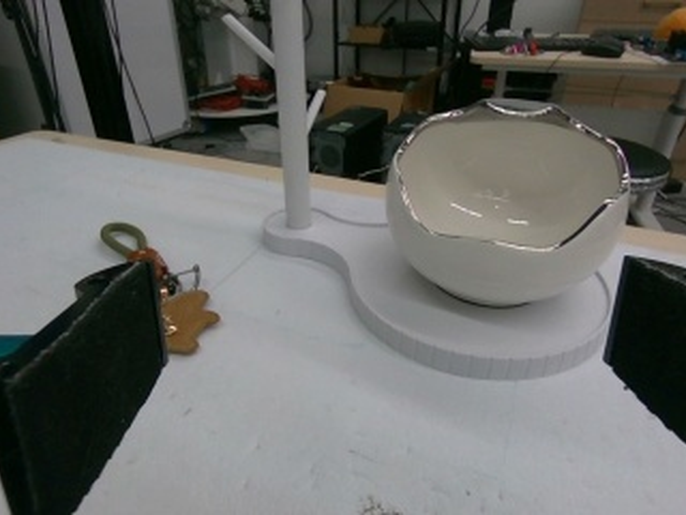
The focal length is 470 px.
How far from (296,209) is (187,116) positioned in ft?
8.129

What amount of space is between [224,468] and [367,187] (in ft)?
1.216

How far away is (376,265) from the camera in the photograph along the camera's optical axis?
0.328 metres

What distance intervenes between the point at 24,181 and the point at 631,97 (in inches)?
96.27

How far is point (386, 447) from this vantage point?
21.6 cm

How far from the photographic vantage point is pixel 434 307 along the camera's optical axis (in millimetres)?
285

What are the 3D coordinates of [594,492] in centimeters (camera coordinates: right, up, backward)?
(10.7, -10.0, -19.8)

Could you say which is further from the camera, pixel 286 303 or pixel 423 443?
pixel 286 303

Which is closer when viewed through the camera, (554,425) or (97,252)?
(554,425)

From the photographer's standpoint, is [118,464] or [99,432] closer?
[99,432]

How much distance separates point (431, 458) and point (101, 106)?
4.327ft

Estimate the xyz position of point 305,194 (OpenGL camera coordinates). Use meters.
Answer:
(-0.029, 0.049, -0.363)

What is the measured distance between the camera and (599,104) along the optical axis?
2.214 meters

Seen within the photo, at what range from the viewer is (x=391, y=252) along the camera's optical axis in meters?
0.341

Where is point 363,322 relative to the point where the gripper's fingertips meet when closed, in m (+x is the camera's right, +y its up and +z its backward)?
(0.006, -0.034, -0.179)

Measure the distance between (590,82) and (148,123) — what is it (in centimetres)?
215.7

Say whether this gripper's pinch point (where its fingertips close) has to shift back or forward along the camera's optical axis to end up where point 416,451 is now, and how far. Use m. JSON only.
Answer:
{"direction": "forward", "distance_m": 0.103}

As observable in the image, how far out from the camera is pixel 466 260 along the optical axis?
0.806 feet

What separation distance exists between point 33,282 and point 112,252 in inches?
2.29

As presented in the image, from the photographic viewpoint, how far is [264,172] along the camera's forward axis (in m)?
0.513

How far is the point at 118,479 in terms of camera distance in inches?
7.91

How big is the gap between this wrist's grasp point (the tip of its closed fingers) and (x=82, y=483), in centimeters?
7.0

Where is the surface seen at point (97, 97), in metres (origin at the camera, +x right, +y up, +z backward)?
(-0.648, 0.422, -1.210)

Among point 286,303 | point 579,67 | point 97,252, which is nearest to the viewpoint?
point 286,303

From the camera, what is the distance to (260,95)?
278.1 cm

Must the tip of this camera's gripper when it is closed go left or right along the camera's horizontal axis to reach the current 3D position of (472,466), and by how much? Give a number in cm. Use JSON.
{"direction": "right", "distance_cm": 5.1}

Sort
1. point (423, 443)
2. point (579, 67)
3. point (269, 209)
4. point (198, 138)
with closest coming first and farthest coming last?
1. point (423, 443)
2. point (269, 209)
3. point (579, 67)
4. point (198, 138)
